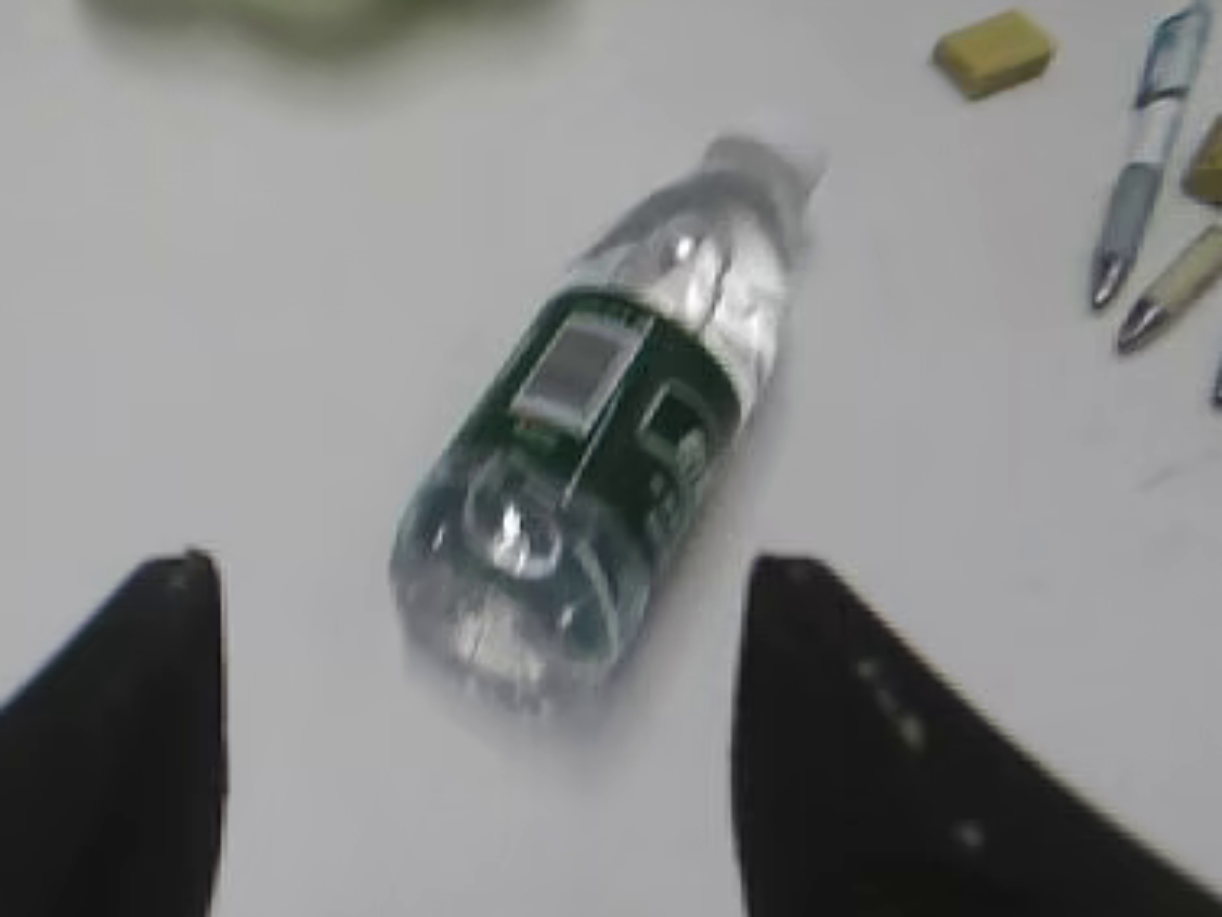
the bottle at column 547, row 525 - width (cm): 5.5
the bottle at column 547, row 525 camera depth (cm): 34.6
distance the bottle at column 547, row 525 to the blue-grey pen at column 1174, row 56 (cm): 30.1
